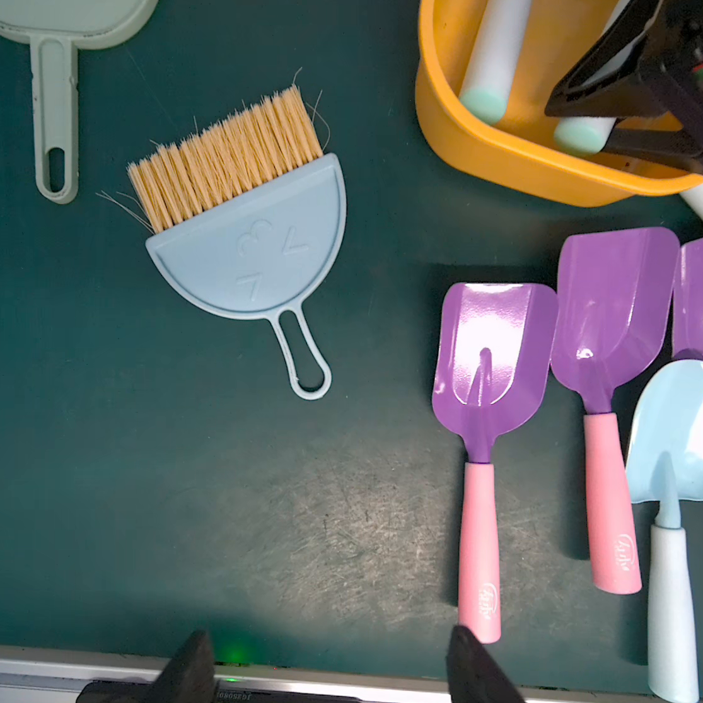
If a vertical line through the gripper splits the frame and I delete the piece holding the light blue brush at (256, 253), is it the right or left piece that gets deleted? left
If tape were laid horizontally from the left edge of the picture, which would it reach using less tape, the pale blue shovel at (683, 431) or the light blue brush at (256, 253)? the light blue brush
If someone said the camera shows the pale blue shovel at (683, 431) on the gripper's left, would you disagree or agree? disagree
